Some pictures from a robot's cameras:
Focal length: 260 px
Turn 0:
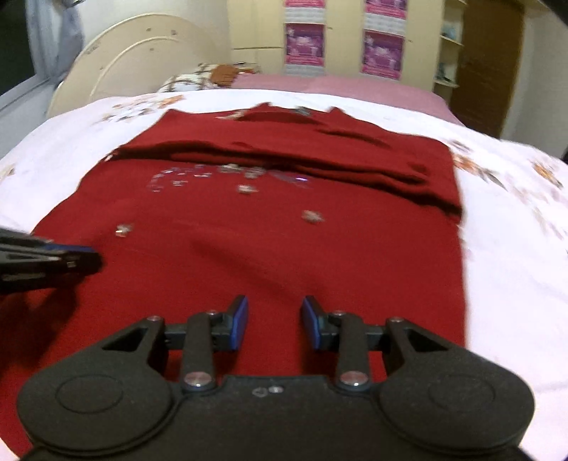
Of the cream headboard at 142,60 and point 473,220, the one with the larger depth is the cream headboard at 142,60.
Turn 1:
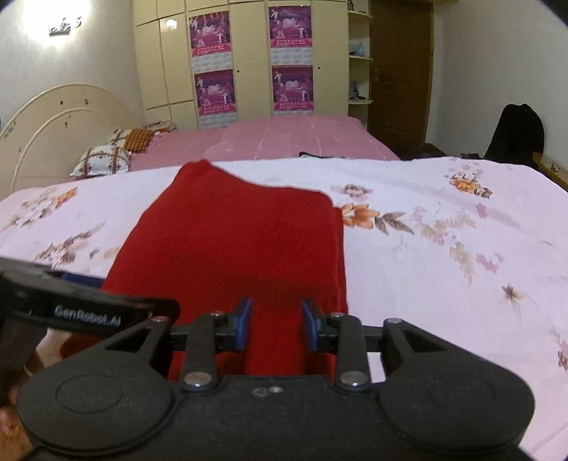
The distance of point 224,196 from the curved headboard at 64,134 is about 173.8cm.
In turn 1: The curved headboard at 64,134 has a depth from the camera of 119.5cm.
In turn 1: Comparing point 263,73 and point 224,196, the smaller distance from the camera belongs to point 224,196.
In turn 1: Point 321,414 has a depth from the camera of 4.6cm.
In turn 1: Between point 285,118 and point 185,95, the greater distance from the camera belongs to point 185,95.
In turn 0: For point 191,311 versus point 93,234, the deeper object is point 93,234.
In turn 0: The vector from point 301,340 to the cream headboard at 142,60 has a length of 186.9cm.
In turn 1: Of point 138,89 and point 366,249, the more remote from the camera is point 138,89.
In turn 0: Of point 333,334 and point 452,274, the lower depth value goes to point 333,334.
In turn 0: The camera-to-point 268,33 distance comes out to 200.7cm.
